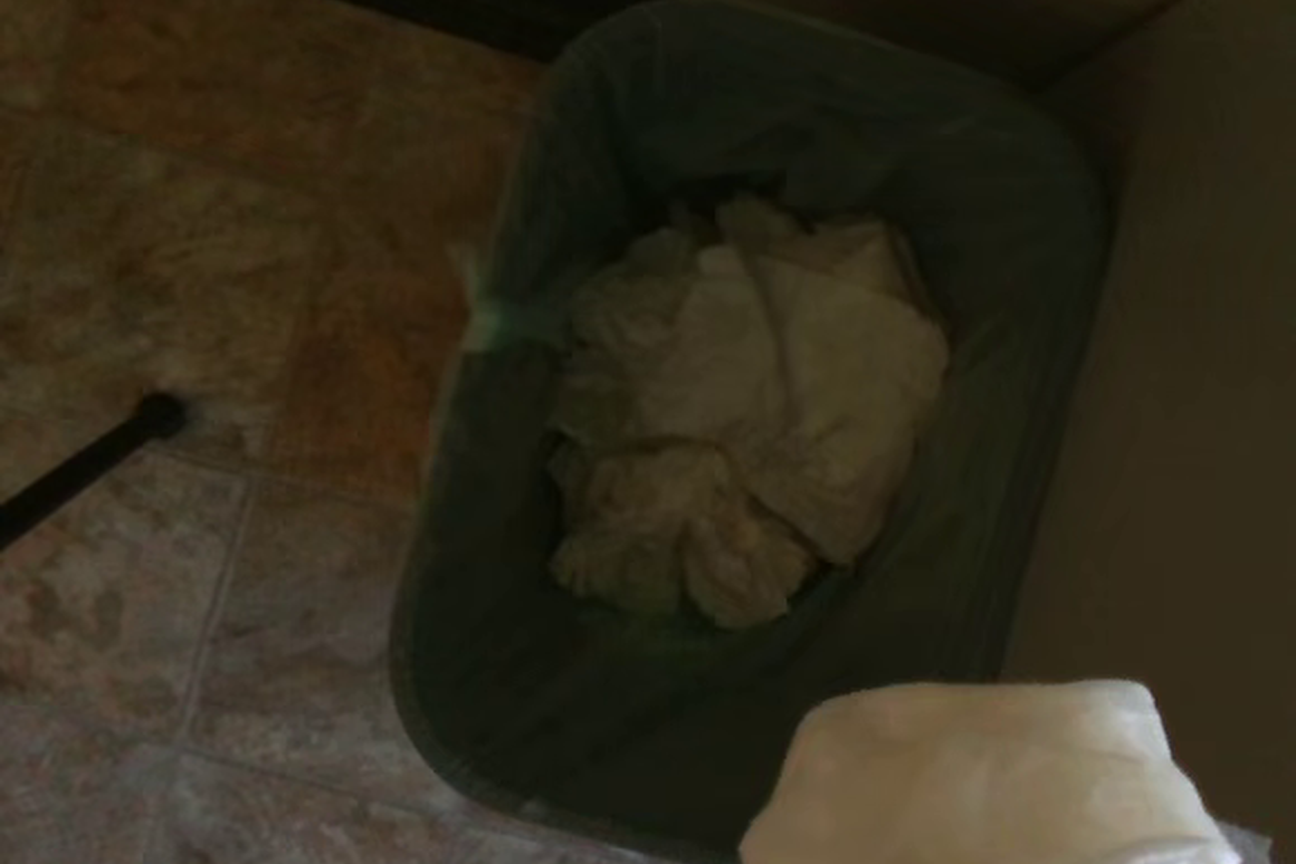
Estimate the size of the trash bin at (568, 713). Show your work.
Real span ≈ 37.2 cm
Edges: (638, 846), (853, 37)
Span in the image = √((853 - 638)² + (846 - 37)²) = 837 px
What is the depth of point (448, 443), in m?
0.596
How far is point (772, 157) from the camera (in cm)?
70.7
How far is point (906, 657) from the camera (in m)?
0.679
